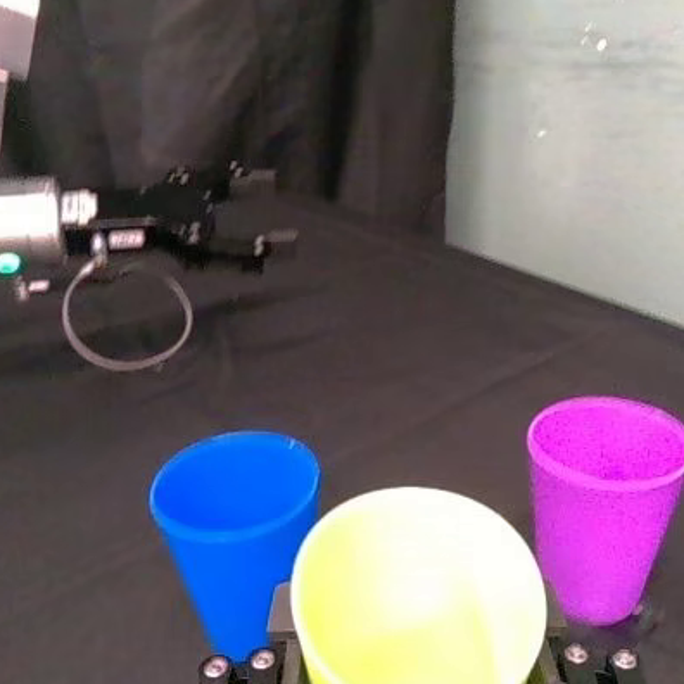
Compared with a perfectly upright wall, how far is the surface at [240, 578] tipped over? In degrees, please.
Approximately 9 deg
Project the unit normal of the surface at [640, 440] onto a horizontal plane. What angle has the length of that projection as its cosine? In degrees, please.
Approximately 6 deg
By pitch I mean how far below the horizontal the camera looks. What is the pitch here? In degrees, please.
Approximately 26 deg
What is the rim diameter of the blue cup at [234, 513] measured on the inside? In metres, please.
Approximately 0.06 metres
